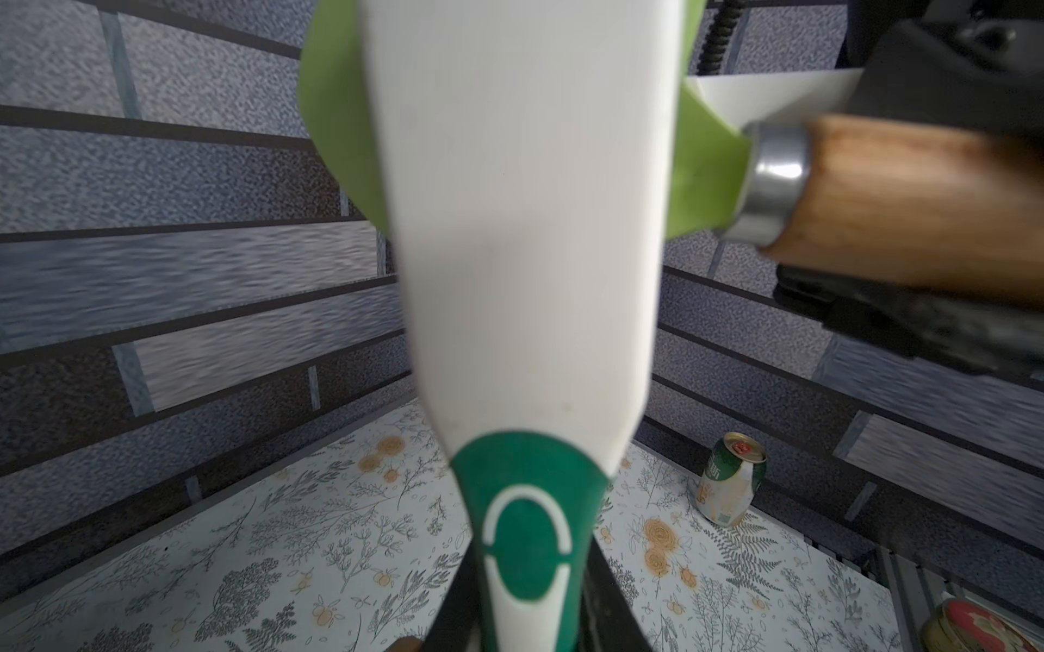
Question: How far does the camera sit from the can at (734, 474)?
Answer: 48 centimeters

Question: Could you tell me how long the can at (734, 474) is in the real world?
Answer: 12 centimeters

